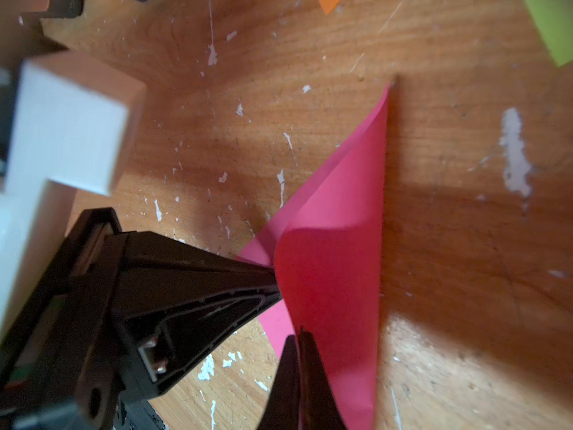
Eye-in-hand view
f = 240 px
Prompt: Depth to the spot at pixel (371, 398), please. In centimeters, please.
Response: Around 11.8 cm.

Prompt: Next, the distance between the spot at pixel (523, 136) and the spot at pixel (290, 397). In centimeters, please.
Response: I'd say 10.6 cm.

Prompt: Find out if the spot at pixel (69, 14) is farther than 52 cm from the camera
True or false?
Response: false

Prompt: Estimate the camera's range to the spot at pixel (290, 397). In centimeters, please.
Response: About 6.6 cm from the camera.

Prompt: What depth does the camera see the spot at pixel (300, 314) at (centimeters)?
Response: Around 10.4 cm.

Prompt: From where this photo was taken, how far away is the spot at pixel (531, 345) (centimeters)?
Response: Its depth is about 8.2 cm.

